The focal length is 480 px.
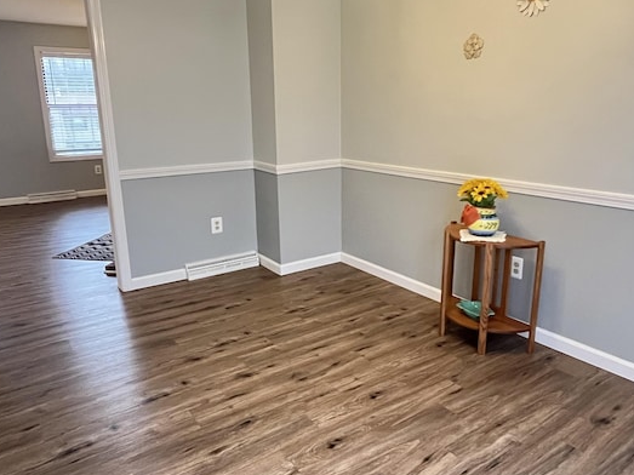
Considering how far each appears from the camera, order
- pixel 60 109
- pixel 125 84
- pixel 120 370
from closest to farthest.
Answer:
1. pixel 120 370
2. pixel 125 84
3. pixel 60 109

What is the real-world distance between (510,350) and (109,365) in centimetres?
209

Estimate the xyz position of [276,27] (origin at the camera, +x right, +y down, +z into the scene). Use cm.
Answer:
(-27, -144, 325)

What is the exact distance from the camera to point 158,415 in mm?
2108

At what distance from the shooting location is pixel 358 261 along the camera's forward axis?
150 inches

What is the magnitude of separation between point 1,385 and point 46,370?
0.19 meters

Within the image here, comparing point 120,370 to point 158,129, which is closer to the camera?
point 120,370

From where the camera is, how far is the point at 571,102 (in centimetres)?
223

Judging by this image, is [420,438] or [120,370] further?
[120,370]

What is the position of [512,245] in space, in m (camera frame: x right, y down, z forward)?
(0.97, 0.04, 2.36)

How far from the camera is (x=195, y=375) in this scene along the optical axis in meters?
2.40

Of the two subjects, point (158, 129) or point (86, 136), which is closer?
point (158, 129)

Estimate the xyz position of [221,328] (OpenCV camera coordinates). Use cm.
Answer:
(-57, 54, 289)

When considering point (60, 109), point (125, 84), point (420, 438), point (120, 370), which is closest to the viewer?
point (420, 438)

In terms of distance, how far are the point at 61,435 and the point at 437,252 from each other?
7.39 ft

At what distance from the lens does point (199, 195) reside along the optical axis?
363 cm

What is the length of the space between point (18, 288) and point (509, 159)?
3502 millimetres

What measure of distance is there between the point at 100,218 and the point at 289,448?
15.6ft

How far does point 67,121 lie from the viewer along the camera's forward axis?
691 cm

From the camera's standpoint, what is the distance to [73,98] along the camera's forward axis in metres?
6.89

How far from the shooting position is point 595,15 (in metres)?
2.07

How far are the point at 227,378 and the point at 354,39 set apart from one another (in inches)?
96.6

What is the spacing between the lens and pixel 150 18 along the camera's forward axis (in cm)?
315
